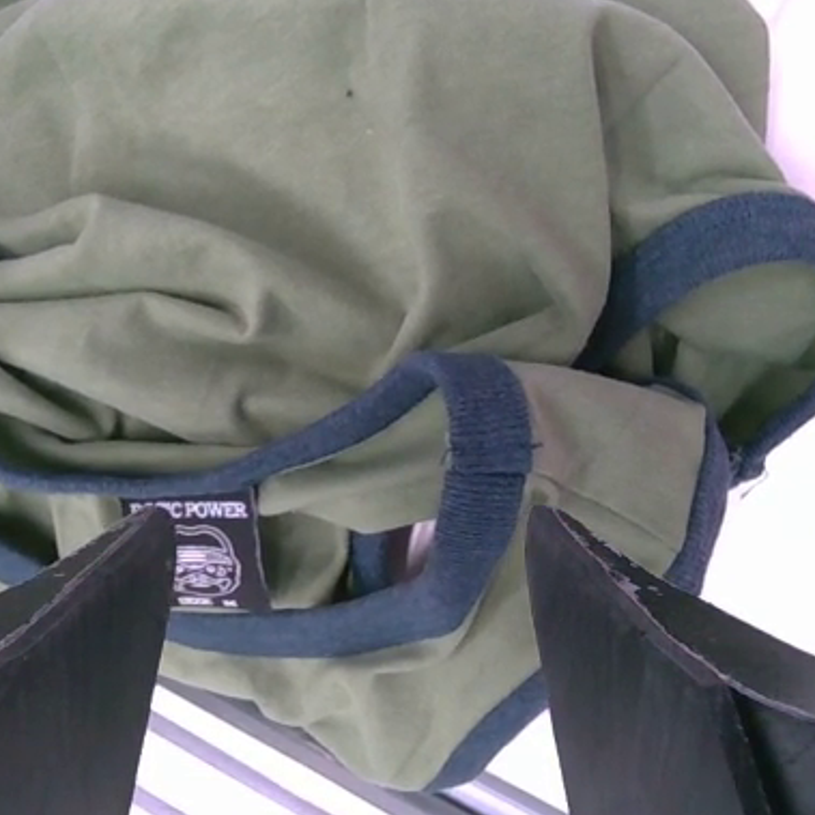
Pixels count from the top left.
Question: Tool tip moves 4.2 centimeters along its heading. Still short of the navy-trimmed strap at pixel (740, 231) afterwards?
Answer: yes

Question: On which side, left or right, of the fingers is the black neck label?
Answer: left

Question: Operator check: the navy-trimmed strap at pixel (740, 231) left or right of TCP?
Answer: right

